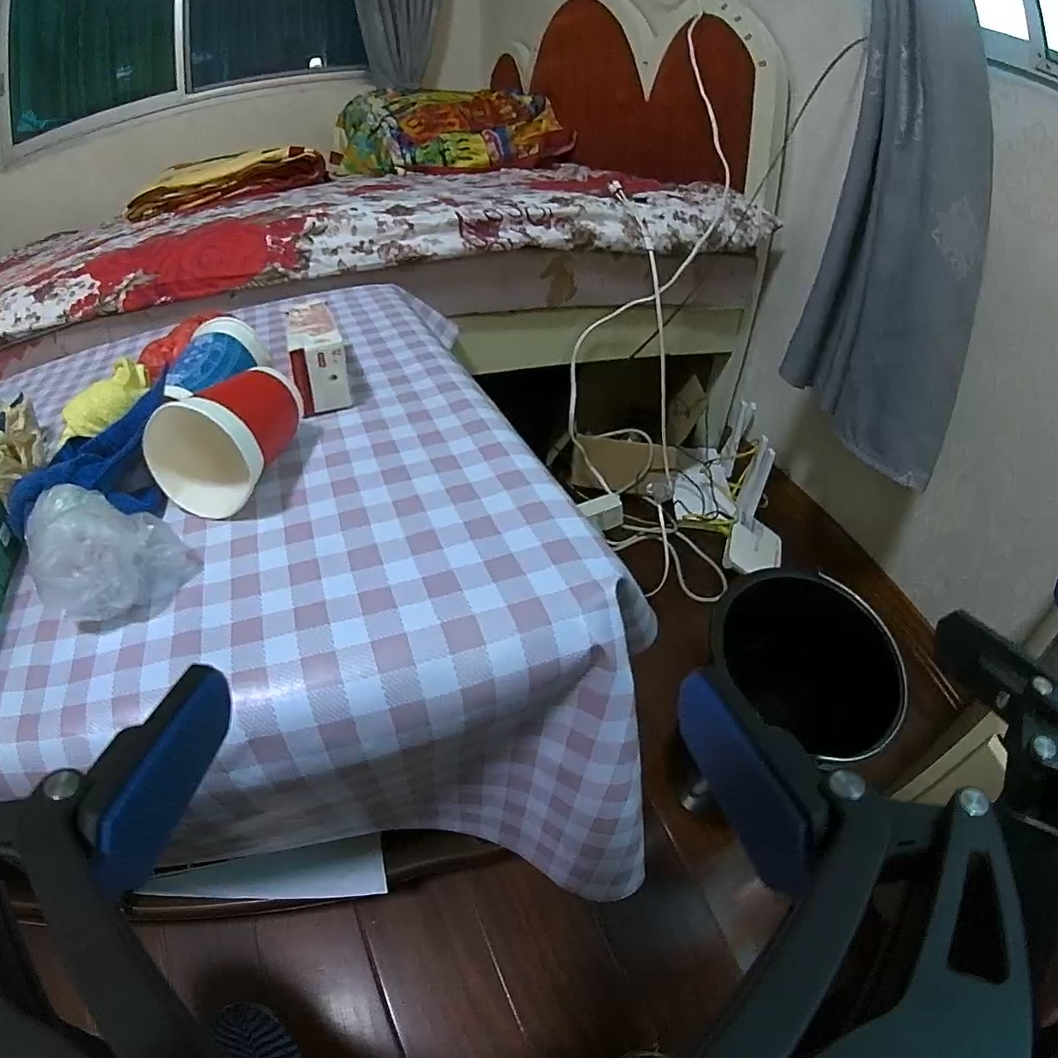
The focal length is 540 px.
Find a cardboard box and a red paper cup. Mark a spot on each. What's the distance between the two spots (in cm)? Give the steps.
Cardboard box: pixel (316, 344), depth ≈ 32.8 cm
Red paper cup: pixel (209, 447), depth ≈ 25.7 cm
Offset in the image plane ≈ 8.5 cm
Depth offset = 32.8 - 25.7 = 7.1 cm
Total distance = √(offset in the image plane² + depth offset²) = √(8.5² + 7.1²) = 11.1 cm
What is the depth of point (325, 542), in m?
0.259
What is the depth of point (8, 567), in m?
0.241
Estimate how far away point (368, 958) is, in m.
0.412
